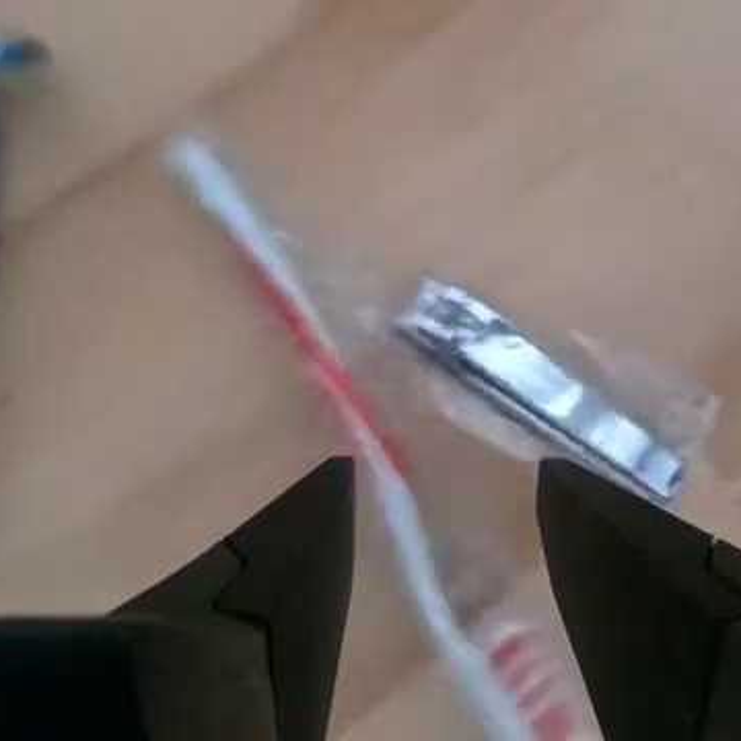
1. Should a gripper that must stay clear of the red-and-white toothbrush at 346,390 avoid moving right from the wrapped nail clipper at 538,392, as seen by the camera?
no
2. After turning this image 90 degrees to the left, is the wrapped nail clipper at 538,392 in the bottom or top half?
top
